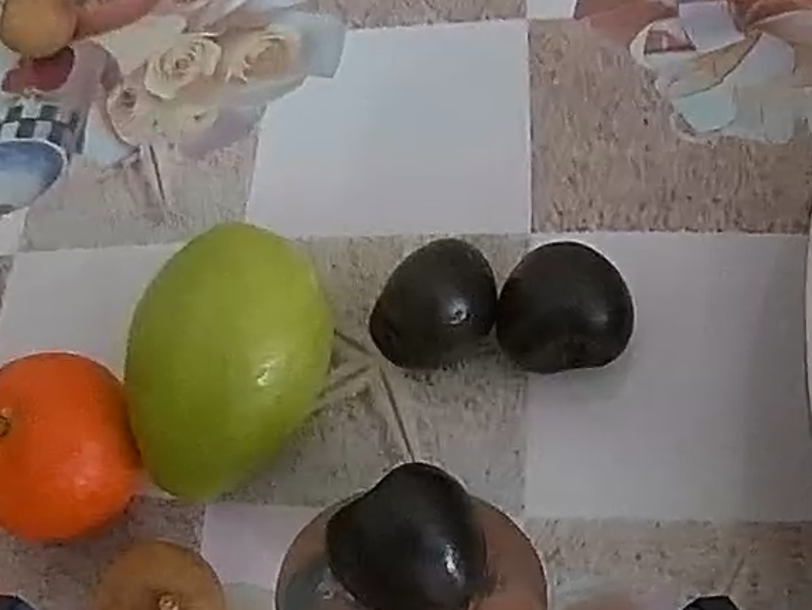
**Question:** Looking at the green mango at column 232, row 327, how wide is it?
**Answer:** My estimate is 4.8 centimetres.

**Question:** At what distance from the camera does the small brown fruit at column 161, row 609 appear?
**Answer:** I'd say 15.1 centimetres.

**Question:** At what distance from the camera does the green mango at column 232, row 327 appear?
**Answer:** Roughly 15.6 centimetres from the viewpoint.

